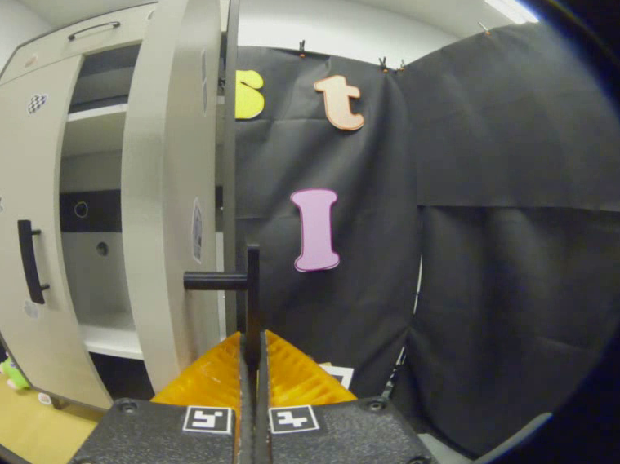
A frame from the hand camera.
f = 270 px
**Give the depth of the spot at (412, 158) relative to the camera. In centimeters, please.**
Along the camera's viewing axis, the spot at (412, 158) is 96.6 centimeters out.

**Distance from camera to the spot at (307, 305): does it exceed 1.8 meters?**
No

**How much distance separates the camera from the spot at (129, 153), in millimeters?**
The camera sees the spot at (129, 153) at a depth of 69 millimeters.

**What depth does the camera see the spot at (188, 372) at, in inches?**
The spot at (188, 372) sits 3.2 inches from the camera.

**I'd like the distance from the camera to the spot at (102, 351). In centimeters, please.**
The spot at (102, 351) lies at roughly 31.1 centimeters from the camera.

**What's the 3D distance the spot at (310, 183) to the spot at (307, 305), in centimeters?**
The spot at (310, 183) and the spot at (307, 305) are 49.1 centimeters apart.

